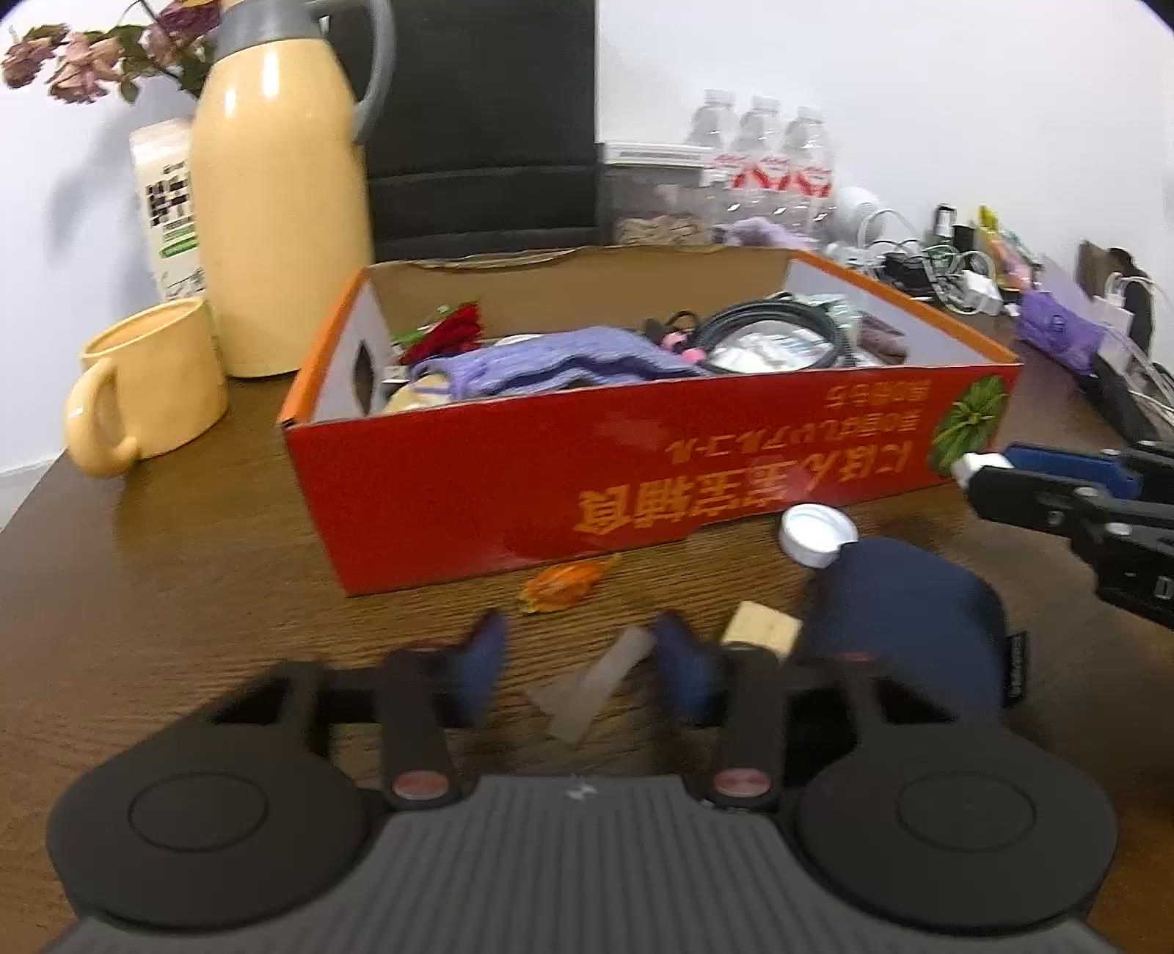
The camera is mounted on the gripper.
For this image, determine the depth of the dark blue pouch. (Unit: cm)

13.5 centimetres.

Which of these is closer to the viewer: the red cardboard box or the milk carton?

The red cardboard box.

Can you tell me whether the white cap or the tan block is closer to the camera?

The tan block.

The orange dried flower: how wide (cm)?

1.5 centimetres.

So which is further, the yellow mug or the yellow thermos?

The yellow thermos.

